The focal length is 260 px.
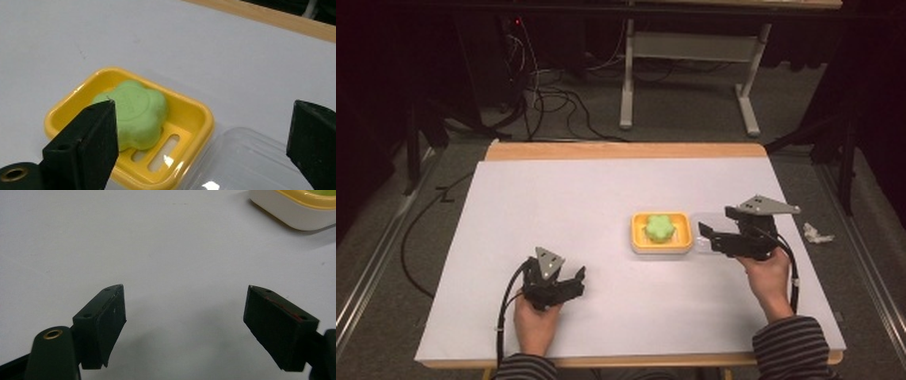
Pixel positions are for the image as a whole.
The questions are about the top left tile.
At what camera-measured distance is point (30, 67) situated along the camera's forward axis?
33.3 cm

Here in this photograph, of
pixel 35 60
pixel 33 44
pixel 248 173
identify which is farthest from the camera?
pixel 33 44

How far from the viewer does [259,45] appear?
0.336 metres

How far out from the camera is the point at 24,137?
0.260m

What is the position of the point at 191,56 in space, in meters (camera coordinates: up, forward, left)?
(0.048, 0.329, -0.029)

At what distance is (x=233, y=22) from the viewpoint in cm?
37.5

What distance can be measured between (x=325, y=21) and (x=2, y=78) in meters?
1.663

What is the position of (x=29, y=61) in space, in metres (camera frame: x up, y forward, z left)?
(0.042, 0.341, 0.173)

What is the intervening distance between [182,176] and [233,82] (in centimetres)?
14.3

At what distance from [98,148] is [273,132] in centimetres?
20.5

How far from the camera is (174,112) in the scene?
24.4 cm

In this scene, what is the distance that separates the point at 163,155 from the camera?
22.7 cm

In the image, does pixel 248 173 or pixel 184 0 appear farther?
pixel 184 0

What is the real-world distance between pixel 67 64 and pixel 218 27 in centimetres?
20.6

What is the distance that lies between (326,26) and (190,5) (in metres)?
0.203

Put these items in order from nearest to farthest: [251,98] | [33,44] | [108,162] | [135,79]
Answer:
1. [108,162]
2. [135,79]
3. [251,98]
4. [33,44]

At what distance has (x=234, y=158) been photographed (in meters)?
0.227

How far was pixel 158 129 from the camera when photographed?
0.705 ft

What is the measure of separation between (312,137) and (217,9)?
0.361 m

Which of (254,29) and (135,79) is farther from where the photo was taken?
(254,29)

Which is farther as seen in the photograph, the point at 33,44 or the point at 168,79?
the point at 33,44

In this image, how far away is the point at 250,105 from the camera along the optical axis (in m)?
0.269

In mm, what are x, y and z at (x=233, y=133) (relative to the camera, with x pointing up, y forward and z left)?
(-37, 244, -62)
